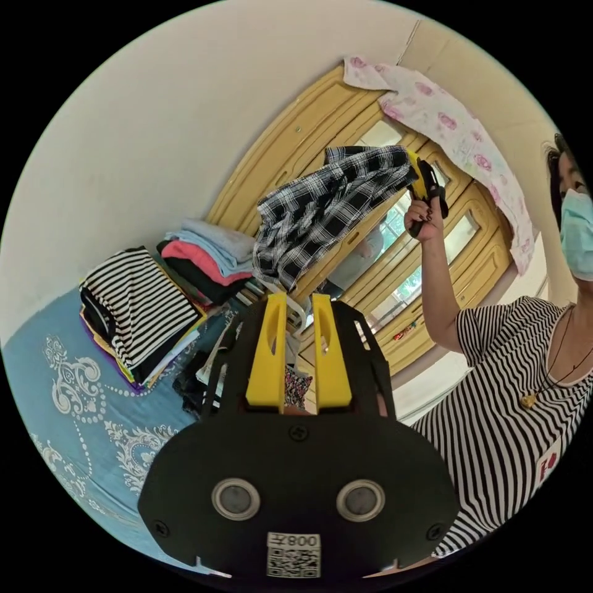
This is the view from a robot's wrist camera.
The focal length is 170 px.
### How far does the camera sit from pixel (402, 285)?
3.9 feet

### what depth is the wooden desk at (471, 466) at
Not in view

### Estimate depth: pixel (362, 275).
4.2 feet

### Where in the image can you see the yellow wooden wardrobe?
(364, 272)

